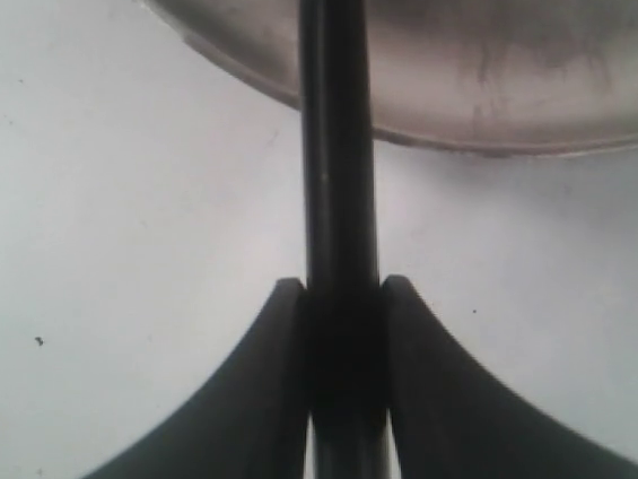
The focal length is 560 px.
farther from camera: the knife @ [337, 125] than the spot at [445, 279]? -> nope
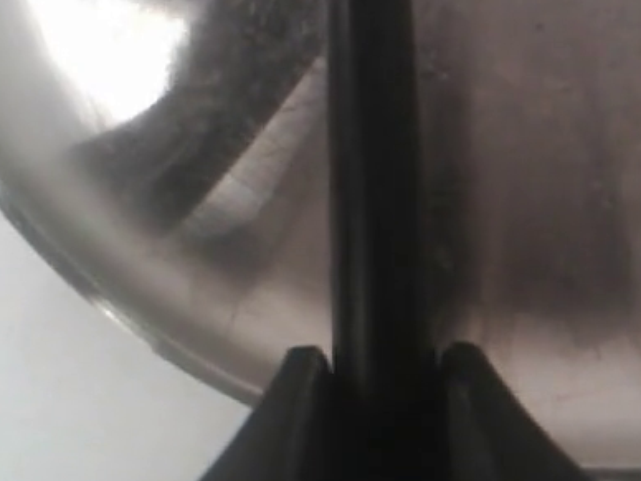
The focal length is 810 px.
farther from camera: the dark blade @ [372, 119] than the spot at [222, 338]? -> nope
